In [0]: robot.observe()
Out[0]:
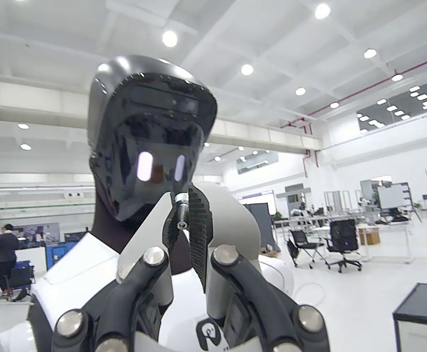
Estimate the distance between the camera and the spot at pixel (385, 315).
2.27 m
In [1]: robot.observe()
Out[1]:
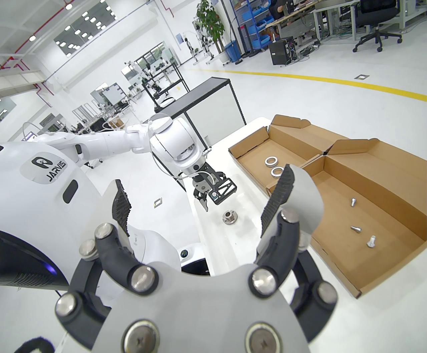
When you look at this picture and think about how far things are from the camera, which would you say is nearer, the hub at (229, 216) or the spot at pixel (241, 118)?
the hub at (229, 216)
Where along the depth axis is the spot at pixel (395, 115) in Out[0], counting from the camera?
5.89 m
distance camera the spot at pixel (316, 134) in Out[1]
0.74 m
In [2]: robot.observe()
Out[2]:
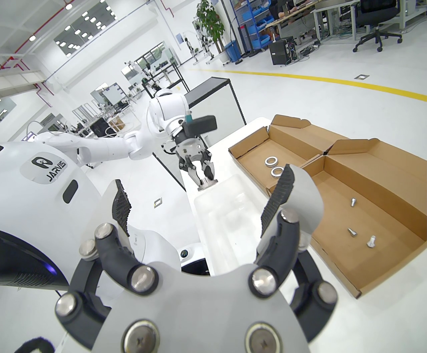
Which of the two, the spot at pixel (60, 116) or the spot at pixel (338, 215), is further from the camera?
the spot at pixel (60, 116)
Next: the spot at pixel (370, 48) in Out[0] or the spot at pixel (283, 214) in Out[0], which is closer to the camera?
the spot at pixel (370, 48) in Out[0]
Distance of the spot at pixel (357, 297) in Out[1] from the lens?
0.29 m
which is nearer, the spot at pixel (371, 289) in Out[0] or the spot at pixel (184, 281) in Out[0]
the spot at pixel (184, 281) in Out[0]
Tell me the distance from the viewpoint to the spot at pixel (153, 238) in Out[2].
0.54 m
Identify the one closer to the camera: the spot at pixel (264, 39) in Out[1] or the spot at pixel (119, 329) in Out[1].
the spot at pixel (119, 329) in Out[1]
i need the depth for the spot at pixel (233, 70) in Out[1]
4.63 m
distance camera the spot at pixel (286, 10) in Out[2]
3.04 m
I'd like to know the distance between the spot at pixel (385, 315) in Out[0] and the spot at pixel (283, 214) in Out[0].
4.09 m
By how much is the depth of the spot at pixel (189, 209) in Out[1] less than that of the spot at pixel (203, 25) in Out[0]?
2.28 m
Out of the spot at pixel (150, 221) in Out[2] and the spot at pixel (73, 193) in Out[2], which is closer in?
the spot at pixel (73, 193) in Out[2]
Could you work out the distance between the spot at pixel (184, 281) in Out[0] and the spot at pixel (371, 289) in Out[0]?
3.66 m
